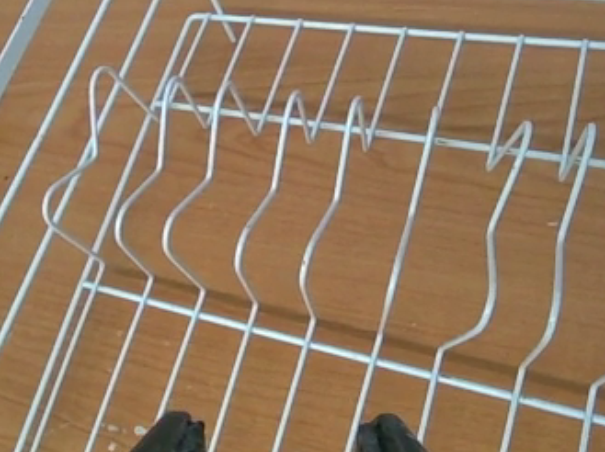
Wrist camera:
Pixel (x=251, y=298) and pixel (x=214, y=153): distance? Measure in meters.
Around 0.092 m.

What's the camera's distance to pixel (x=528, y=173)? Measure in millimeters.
Around 349 mm.

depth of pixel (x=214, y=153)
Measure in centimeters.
Around 40.8 cm.

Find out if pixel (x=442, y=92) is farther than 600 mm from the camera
No.

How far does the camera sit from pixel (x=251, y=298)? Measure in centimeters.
Around 36.5 cm.

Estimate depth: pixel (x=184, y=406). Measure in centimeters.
Around 35.3 cm.

